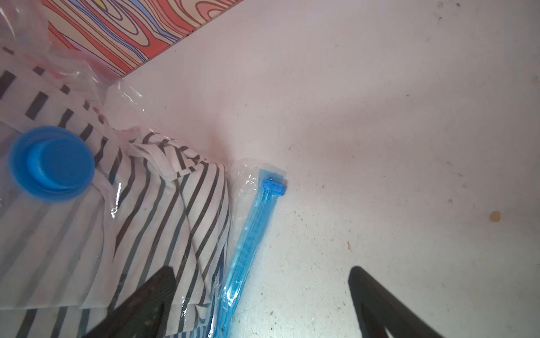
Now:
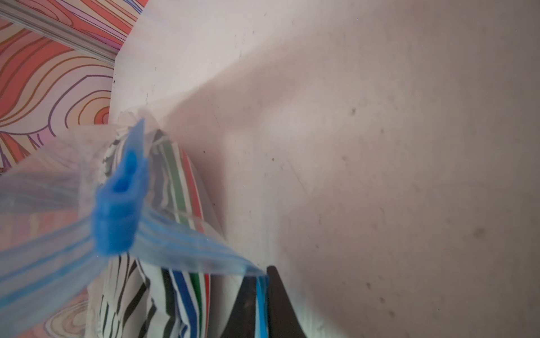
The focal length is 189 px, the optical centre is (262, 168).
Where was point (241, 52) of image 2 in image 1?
[241, 115]
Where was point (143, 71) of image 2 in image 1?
[148, 106]
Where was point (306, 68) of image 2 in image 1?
[274, 130]
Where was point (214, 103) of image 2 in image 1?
[222, 138]
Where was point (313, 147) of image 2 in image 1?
[277, 163]
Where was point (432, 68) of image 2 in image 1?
[315, 138]
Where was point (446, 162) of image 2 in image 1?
[318, 168]
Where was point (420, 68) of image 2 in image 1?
[312, 138]
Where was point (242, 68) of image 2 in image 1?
[242, 123]
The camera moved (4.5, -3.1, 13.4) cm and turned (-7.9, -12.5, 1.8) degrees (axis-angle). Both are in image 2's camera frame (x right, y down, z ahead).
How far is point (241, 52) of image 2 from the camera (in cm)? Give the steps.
In image 1: (241, 115)
Lens distortion: small, but non-square pixels can throw off triangulation
Depth by eye ~ 15.6 cm
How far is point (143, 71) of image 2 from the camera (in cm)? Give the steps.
In image 1: (148, 106)
Lens distortion: small, but non-square pixels can throw off triangulation
Depth by eye ~ 35.5 cm
